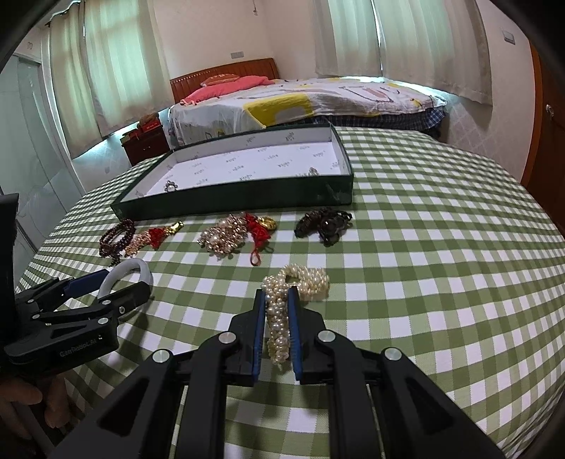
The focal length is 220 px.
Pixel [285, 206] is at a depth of 22.3 centimeters.
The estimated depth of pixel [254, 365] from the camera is 6.6 centimeters.
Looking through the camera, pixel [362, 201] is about 21.5 centimeters away.
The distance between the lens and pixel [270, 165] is 31.0 centimeters.
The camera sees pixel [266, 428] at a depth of 8.4 centimeters.
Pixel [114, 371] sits 11.2 centimeters from the camera.
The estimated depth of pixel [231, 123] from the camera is 60.4 centimeters.
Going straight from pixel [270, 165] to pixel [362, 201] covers 15.5 centimeters.
